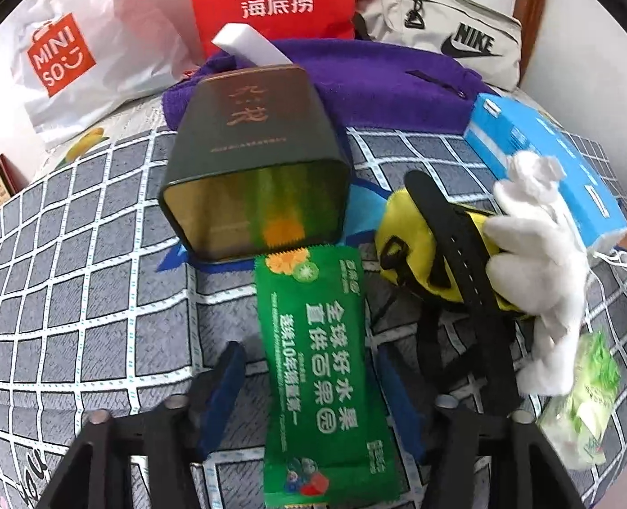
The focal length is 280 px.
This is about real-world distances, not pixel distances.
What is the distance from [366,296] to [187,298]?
0.088 meters

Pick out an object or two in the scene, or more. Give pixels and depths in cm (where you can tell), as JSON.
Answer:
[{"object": "blue tissue pack", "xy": [571, 171]}, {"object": "checked blanket", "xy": [66, 258]}, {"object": "red bag", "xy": [275, 4]}, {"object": "purple towel", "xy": [383, 86], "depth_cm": 18.8}, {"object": "long green snack packet", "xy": [318, 371], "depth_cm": 10.4}, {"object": "white cloth", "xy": [539, 270], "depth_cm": 8.8}]

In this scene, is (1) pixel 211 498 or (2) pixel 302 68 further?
(2) pixel 302 68

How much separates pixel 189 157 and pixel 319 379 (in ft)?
0.346

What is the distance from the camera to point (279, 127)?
11.0 centimetres

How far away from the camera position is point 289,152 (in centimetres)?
10.1

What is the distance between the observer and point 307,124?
0.112m

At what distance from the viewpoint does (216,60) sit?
0.232m

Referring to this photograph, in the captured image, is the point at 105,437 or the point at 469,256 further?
the point at 469,256

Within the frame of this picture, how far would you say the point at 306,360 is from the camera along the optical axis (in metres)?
0.106

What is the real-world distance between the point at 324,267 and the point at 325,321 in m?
0.025

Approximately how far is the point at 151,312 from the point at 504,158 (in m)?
0.271

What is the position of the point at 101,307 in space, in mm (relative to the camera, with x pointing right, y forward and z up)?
(-126, 126, -28)

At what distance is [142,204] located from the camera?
0.540ft

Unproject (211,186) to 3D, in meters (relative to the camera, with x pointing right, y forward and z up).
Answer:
(-0.039, 0.100, 0.027)

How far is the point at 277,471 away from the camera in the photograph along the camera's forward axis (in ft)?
0.276

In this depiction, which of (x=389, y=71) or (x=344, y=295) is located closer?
(x=344, y=295)

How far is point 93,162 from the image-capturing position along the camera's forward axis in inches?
7.13
